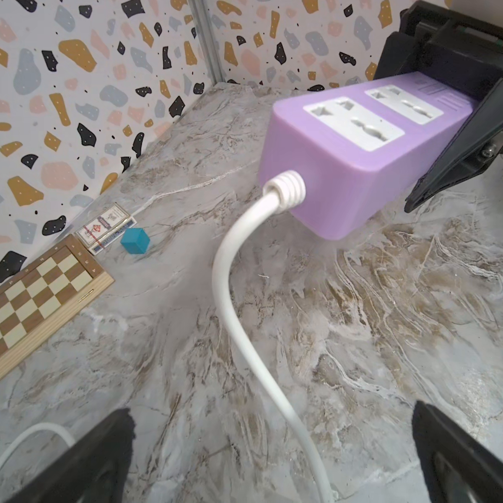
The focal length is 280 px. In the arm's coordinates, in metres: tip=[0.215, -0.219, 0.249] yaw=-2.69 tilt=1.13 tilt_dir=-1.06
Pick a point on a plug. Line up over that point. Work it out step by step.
Plug: at (364, 137)
Spot straight below the gripper: (305, 470)
Gap right in the picture ≈ 0.041 m
Gap up in the picture ≈ 0.085 m
Picture right, in the arm's axes = (cos(yaw), sin(yaw)) = (cos(-2.69), sin(-2.69)) = (-0.900, -0.436)
Picture up, in the arm's axes = (-sin(yaw), cos(yaw)) = (0.436, -0.900)
Move = gap right · picture right + gap up · picture up = 0.041 · (-0.900, -0.436) + 0.085 · (0.436, -0.900) = (0.000, -0.094) m
Target = tip + move = (0.215, -0.219) + (0.000, -0.094) = (0.215, -0.313) m
Distance to move = √(0.000² + (-0.094)²) = 0.094 m
Lined up before the move (within 0.02 m)? 0.094 ≥ 0.02, so no
